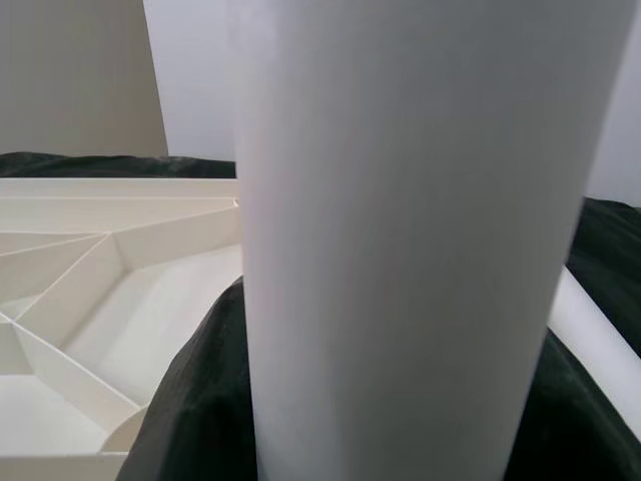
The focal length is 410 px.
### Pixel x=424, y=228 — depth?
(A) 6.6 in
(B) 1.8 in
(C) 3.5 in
(B)

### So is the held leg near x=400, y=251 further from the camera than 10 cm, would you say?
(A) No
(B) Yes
(A)

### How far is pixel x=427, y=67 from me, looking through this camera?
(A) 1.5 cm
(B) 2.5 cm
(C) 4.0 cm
(C)

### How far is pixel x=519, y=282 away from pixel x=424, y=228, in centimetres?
1.6 cm

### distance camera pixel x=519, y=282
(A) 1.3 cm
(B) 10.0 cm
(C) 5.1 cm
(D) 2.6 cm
(C)

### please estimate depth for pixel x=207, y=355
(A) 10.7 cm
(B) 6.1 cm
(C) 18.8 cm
(B)

